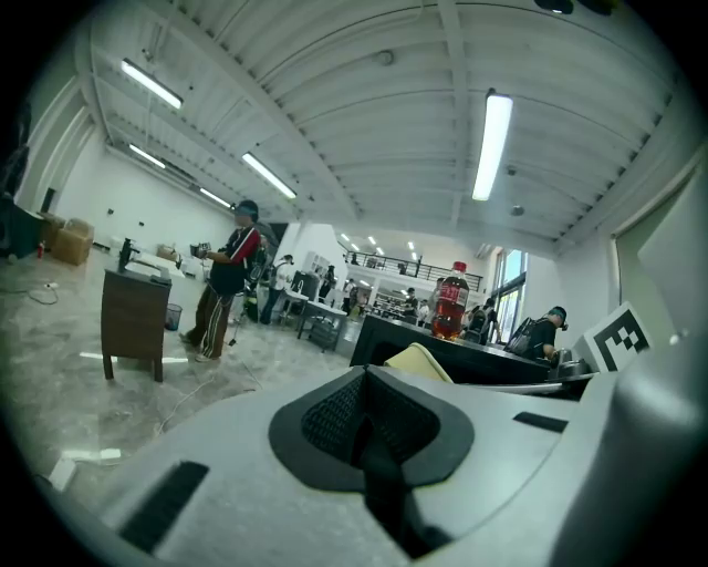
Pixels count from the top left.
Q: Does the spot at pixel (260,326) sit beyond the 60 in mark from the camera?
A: Yes
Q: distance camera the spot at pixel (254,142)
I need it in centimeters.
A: 191 cm
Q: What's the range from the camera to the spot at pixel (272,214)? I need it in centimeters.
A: 444 cm
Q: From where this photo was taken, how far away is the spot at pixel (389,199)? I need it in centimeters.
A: 270 cm
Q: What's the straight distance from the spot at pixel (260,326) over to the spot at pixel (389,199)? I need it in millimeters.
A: 3350 mm
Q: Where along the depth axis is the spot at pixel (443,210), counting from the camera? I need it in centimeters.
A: 249 cm
